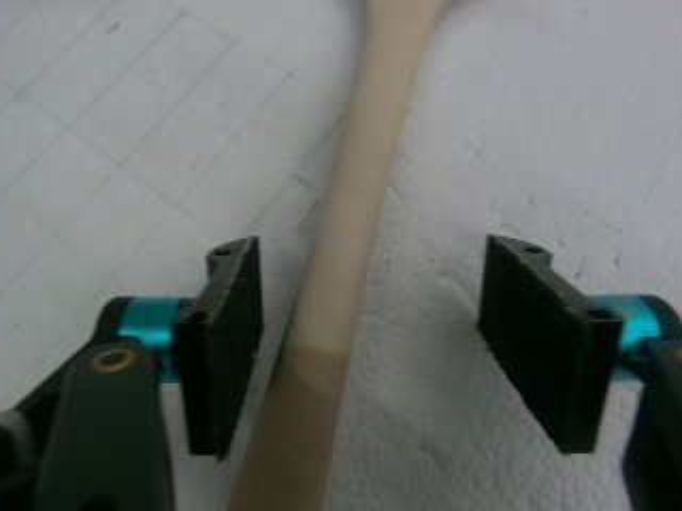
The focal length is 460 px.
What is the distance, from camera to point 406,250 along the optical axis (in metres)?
0.112

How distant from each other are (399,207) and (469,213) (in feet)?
0.057

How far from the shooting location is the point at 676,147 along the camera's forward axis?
122 millimetres

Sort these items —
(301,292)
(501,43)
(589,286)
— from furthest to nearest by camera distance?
(501,43), (589,286), (301,292)

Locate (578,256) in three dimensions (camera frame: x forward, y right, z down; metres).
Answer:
(0.112, 0.057, 0.000)

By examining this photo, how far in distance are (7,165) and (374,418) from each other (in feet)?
0.370

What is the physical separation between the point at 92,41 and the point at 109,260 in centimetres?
6.8

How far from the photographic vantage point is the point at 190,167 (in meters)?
0.118

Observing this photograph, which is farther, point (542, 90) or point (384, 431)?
point (542, 90)

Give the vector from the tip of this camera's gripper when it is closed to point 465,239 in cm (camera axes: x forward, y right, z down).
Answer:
(0.1, 2.6, -1.0)

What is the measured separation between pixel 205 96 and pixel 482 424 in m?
0.107

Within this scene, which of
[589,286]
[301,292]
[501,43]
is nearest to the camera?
[301,292]

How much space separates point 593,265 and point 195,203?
3.85 inches

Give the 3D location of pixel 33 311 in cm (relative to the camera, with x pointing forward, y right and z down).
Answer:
(10.6, -7.3, 1.3)

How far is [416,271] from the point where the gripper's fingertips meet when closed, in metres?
0.014

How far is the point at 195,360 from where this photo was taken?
6.4cm

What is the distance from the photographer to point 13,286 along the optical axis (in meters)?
0.108

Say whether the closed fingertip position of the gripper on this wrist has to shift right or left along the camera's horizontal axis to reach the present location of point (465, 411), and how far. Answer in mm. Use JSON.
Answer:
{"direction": "right", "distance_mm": 22}

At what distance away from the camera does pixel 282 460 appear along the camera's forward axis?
0.251 feet

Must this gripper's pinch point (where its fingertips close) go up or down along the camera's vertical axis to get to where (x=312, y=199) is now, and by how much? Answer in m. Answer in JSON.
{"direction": "up", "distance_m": 0.020}

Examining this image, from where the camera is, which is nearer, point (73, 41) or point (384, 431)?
point (384, 431)

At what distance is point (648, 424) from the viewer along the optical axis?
0.063 m

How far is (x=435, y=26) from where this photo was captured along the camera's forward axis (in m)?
0.133

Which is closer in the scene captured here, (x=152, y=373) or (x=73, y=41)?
(x=152, y=373)

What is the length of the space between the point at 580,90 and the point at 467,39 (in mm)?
34

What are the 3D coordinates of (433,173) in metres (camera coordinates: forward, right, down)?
(0.119, 0.023, -0.021)

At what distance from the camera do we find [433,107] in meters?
0.124
